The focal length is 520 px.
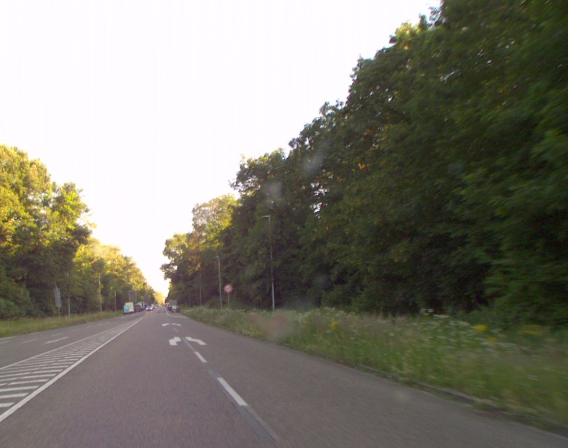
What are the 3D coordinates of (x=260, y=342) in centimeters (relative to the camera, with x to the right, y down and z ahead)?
(-108, 487, 2161)

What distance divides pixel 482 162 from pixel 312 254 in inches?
833

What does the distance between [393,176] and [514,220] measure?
7663mm

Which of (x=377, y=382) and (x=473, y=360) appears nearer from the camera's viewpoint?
(x=473, y=360)

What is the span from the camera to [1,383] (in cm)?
951

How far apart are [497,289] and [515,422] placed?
12.1 meters

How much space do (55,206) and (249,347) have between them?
48.9 meters

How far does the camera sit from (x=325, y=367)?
512 inches

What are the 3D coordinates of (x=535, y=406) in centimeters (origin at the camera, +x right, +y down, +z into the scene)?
(313, 238, 749)

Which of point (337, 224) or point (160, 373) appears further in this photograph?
point (337, 224)

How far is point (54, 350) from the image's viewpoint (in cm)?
1800

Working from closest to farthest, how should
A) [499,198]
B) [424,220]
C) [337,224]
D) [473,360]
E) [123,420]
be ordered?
[123,420]
[473,360]
[499,198]
[424,220]
[337,224]

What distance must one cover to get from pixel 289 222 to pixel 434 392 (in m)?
42.7

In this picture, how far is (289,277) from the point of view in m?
42.2

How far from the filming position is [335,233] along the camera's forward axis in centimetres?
3381

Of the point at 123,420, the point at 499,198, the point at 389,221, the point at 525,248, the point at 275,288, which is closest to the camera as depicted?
the point at 123,420

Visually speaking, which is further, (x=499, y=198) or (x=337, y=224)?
(x=337, y=224)

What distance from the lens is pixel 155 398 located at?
319 inches

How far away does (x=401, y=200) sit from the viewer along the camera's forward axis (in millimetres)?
22817

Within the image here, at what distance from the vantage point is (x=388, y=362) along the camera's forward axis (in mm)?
11451

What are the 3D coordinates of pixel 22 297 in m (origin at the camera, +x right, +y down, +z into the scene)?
(-28.20, 7.50, 50.72)

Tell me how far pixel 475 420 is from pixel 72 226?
193ft

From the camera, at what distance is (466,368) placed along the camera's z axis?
9.33m
